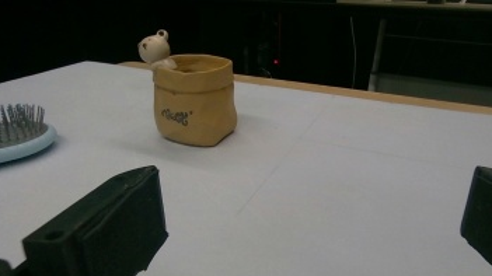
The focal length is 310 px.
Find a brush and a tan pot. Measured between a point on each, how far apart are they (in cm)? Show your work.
Brush: pixel (21, 136), depth: about 28.5 cm
Tan pot: pixel (195, 108), depth: about 28.8 cm
Gap across the image: about 16.6 cm
Depth gap = 28.8 - 28.5 = 0.3 cm
Distance = sqrt(gap across the image^2 + depth gap^2) = sqrt(16.6^2 + 0.3^2) = 16.6 cm
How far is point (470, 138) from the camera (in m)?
0.337
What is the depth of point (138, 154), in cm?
29.8
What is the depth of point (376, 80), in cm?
165.6
